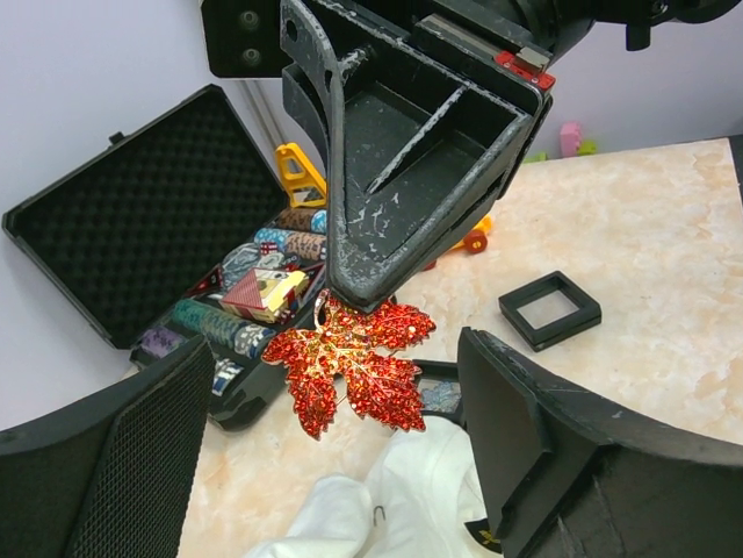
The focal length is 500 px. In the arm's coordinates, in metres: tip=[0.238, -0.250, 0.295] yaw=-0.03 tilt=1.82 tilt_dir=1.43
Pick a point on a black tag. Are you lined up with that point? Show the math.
Black tag: pixel (475, 526)
Spot straight below the gripper: (341, 344)
Offset right in the image ≈ -0.007 m (measured in the arm's xy plane; from this camera angle, the point appears right of the landing spot)
Offset up in the image ≈ 0.078 m (measured in the arm's xy plane; from this camera angle, the point appears below the landing spot)
Image right, in the arm's axes = (cos(yaw), sin(yaw)) = (cos(-0.03), sin(-0.03)) = (1.000, -0.030)
Image up, in the arm's axes = (-sin(yaw), cos(yaw)) = (0.030, 1.000)
Move = offset right × image right + offset up × image up = -0.007 × (1.000, -0.030) + 0.078 × (0.030, 1.000) = (-0.005, 0.078) m
New position = tip + move = (0.238, -0.250) + (-0.005, 0.078) = (0.233, -0.172) m
Distance to move = √((-0.005)² + 0.078²) = 0.078 m
Lined up (within 0.02 m)? 0.078 ≥ 0.02, so no
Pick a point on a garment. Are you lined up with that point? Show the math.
Garment: pixel (420, 485)
Spot straight below the gripper: (341, 344)
Offset right in the image ≈ -0.028 m (measured in the arm's xy plane; from this camera angle, the point appears right of the landing spot)
Offset up in the image ≈ 0.080 m (measured in the arm's xy plane; from this camera angle, the point appears below the landing spot)
Image right, in the arm's axes = (cos(yaw), sin(yaw)) = (cos(-0.03), sin(-0.03)) = (1.000, -0.030)
Image up, in the arm's axes = (-sin(yaw), cos(yaw)) = (0.030, 1.000)
Move = offset right × image right + offset up × image up = -0.028 × (1.000, -0.030) + 0.080 × (0.030, 1.000) = (-0.026, 0.081) m
New position = tip + move = (0.238, -0.250) + (-0.026, 0.081) = (0.212, -0.169) m
Distance to move = √((-0.026)² + 0.081²) = 0.085 m
Lined up (within 0.02 m)? 0.085 ≥ 0.02, so no
